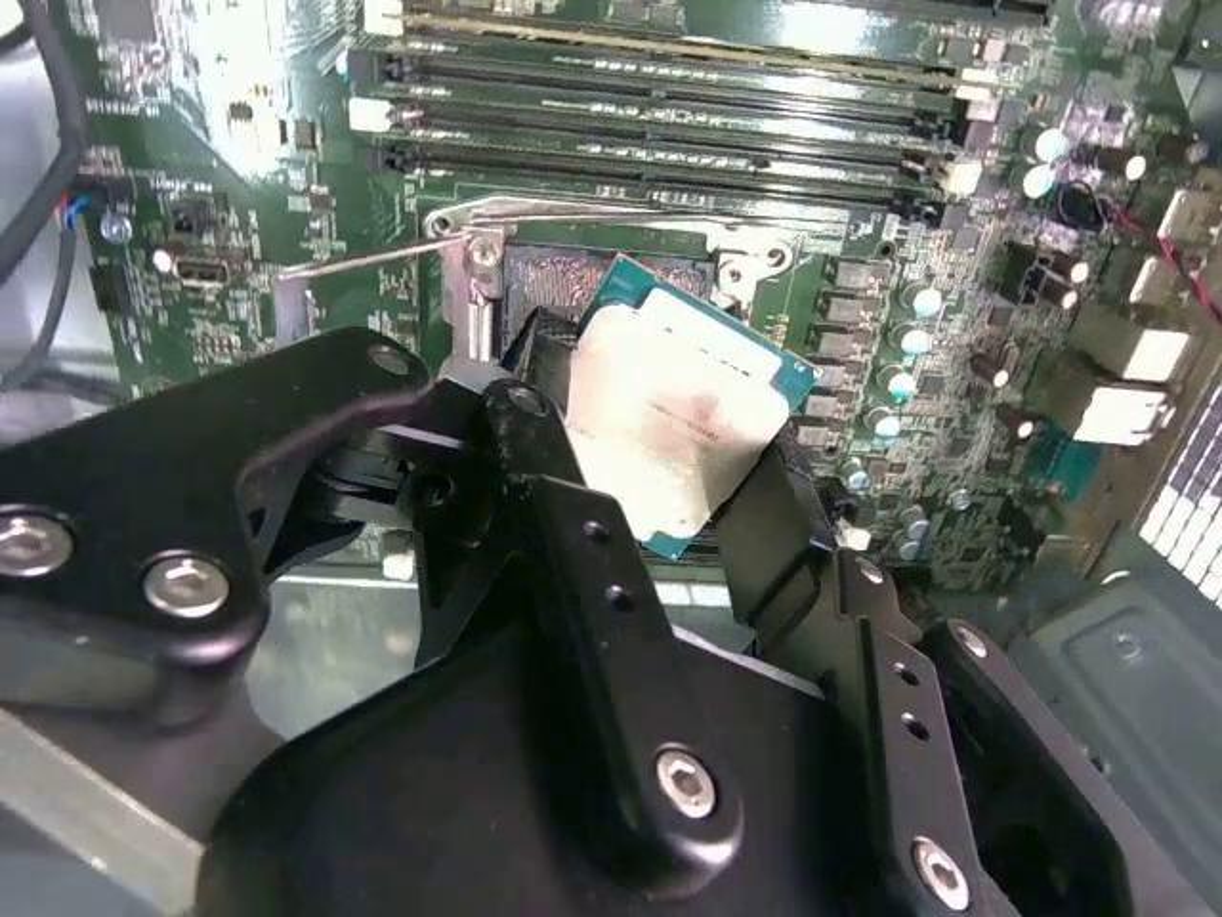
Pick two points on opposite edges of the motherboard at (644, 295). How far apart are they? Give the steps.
Physical span ≈ 30.8 cm
Edges: (96, 295), (1207, 295)
Span in pixels = 1207 − 96 = 1111 px
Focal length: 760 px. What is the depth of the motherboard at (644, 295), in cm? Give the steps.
Distance = focal length × physical span / span in pixels = 760 × 30.8 / 1111 = 21.1 cm
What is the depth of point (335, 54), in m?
0.186
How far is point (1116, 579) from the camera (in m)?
0.229
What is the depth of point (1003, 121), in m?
0.201
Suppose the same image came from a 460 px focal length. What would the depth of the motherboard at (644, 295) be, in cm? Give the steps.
Distance = focal length × physical span / span in pixels = 460 × 30.8 / 1111 = 12.8 cm
